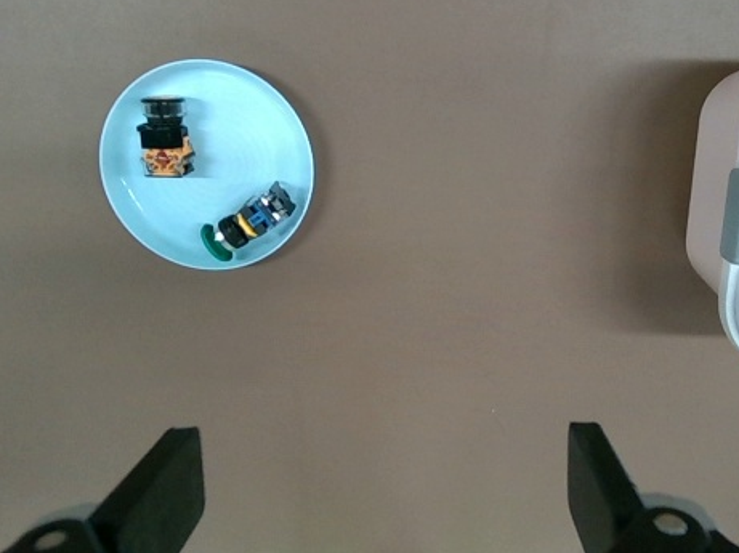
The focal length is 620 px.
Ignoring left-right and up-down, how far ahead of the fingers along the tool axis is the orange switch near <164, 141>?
about 35.9 cm
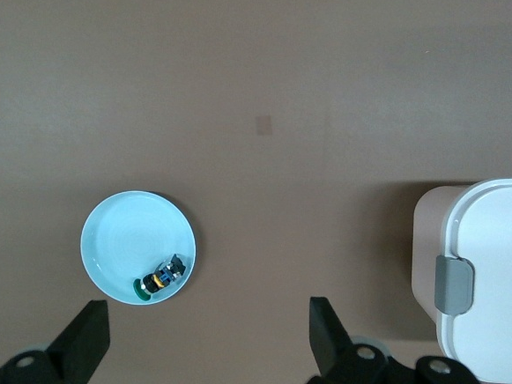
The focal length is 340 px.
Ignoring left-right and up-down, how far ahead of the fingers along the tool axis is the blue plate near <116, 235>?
about 38.3 cm
